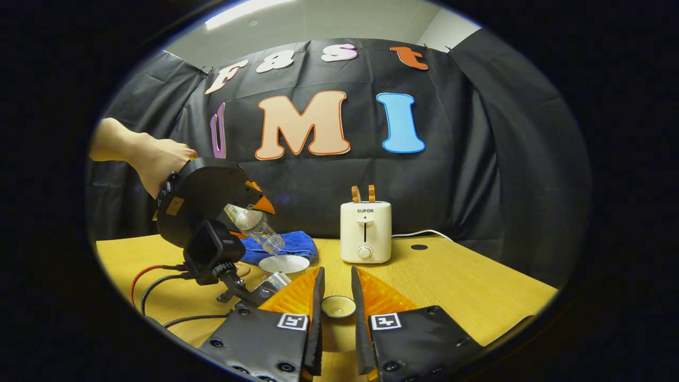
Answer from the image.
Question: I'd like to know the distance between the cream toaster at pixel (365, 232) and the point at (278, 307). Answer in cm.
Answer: I get 32.2 centimetres.

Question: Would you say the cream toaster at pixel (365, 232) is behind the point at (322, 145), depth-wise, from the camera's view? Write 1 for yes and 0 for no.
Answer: 0

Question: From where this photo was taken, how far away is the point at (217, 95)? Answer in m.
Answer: It's about 0.659 metres away.

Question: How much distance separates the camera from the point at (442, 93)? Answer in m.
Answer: Roughly 0.530 metres.

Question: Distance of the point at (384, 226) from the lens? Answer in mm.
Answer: I'd say 374 millimetres.

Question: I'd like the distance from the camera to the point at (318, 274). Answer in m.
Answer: Roughly 0.129 metres.

